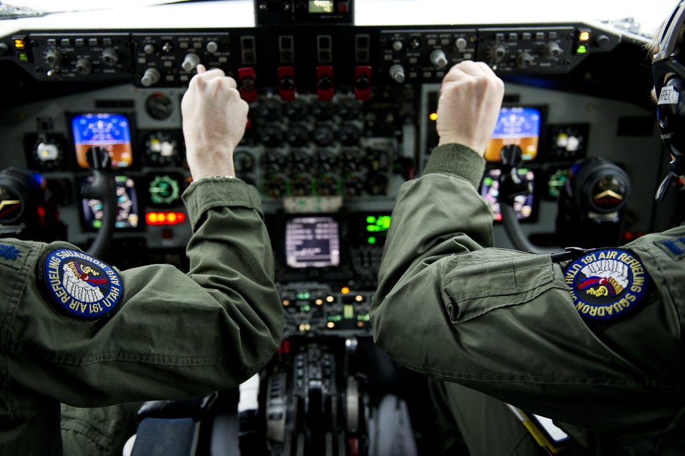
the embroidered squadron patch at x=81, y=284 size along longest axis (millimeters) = 100
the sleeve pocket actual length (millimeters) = 132
